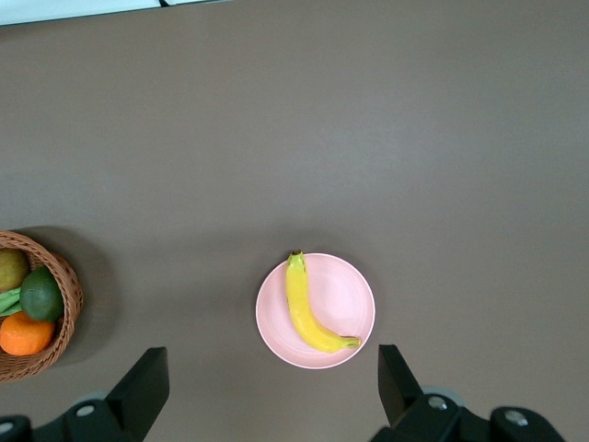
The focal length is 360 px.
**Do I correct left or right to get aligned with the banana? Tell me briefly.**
I'm going with right.

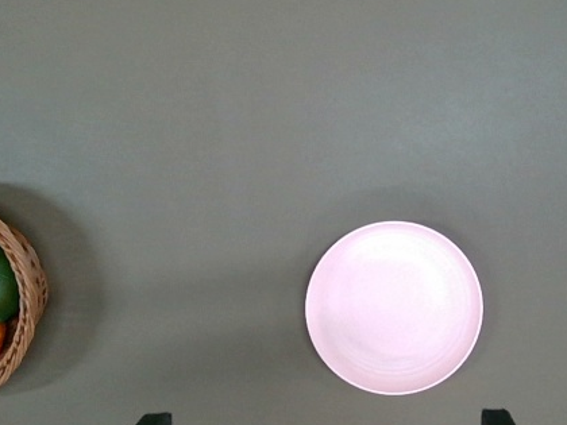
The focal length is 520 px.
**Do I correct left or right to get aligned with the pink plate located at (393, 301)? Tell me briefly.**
I'm going with right.

